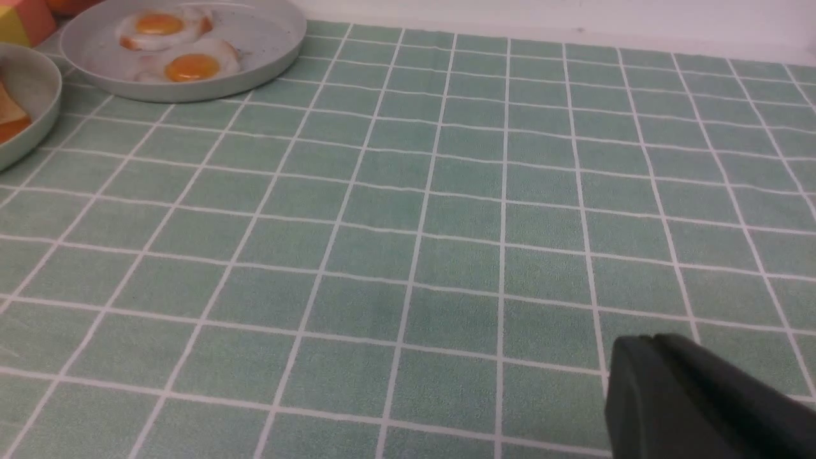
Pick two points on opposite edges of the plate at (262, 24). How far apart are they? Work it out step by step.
Real span ≈ 17.7 cm
Opposite edges: (61, 51), (298, 51)
Span in pixels = 298 - 61 = 237 px
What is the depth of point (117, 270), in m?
0.30
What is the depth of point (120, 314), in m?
0.28
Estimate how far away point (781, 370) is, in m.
0.27
